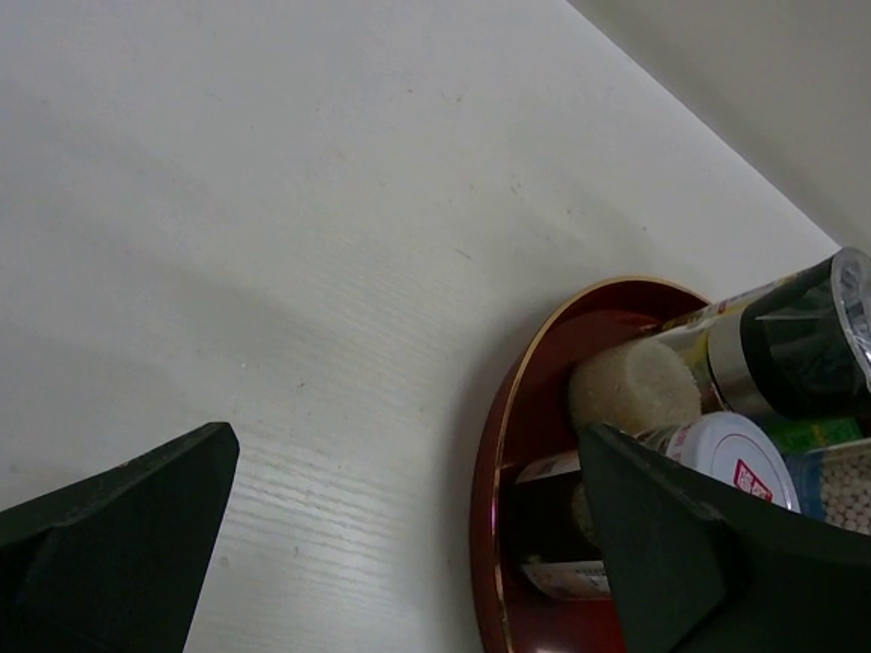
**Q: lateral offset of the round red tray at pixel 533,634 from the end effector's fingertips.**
right 5.1 cm

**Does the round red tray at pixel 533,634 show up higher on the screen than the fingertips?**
no

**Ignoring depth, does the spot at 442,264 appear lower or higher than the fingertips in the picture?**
higher

